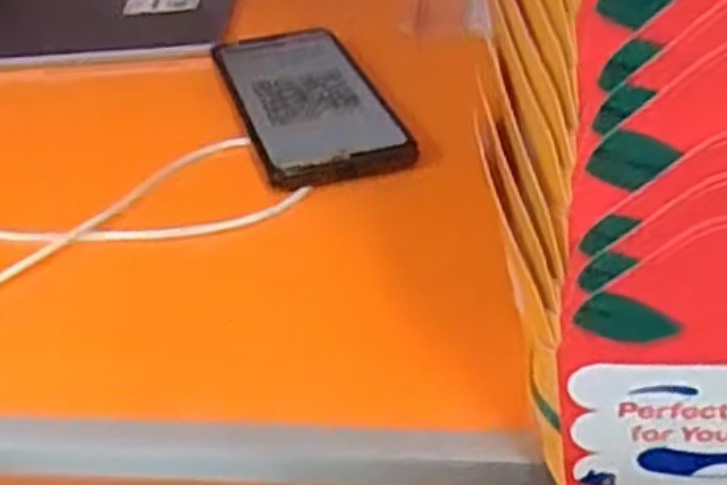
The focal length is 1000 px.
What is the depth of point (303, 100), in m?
0.559
